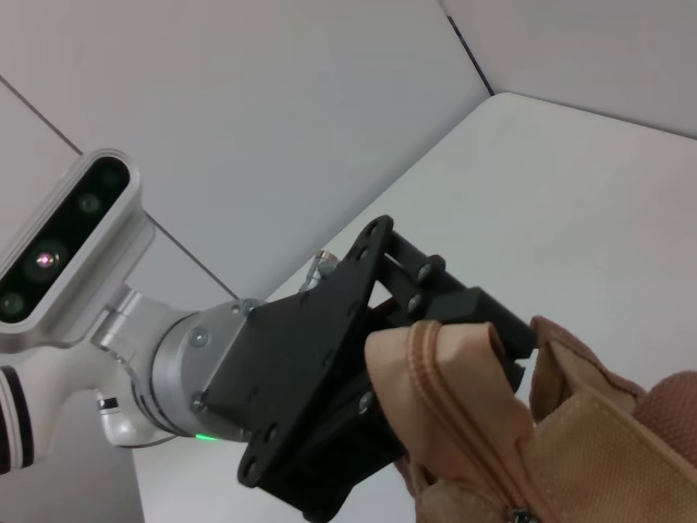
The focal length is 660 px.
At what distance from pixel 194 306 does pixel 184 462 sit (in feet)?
0.62

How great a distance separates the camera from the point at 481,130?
0.74 meters

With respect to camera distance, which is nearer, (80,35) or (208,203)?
(80,35)

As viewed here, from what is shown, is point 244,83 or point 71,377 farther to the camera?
point 244,83

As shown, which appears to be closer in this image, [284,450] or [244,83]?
[284,450]

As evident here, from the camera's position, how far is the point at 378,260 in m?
0.18

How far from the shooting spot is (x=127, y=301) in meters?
0.29

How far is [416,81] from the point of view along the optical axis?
2.534ft

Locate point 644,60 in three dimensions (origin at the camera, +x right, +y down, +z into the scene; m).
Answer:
(0.235, -0.166, 0.544)

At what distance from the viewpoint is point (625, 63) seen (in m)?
0.56

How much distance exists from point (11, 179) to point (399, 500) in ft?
1.56

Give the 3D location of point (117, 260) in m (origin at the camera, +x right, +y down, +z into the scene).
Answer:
(-0.104, -0.001, 0.288)

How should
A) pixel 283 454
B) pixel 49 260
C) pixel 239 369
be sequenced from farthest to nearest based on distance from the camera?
1. pixel 49 260
2. pixel 239 369
3. pixel 283 454

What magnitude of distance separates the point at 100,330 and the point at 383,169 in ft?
1.81

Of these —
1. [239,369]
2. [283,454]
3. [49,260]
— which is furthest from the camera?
[49,260]

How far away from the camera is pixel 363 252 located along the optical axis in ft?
0.63

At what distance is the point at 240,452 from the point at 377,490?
0.566 feet

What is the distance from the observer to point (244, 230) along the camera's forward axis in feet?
2.50

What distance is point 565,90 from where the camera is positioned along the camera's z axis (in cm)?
67.7

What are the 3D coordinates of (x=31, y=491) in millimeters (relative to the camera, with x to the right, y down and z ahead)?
(-384, 270, 785)

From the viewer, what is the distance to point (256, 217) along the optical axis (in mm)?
760

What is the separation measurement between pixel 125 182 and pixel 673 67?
1.423 ft

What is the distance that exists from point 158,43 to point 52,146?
14.4cm
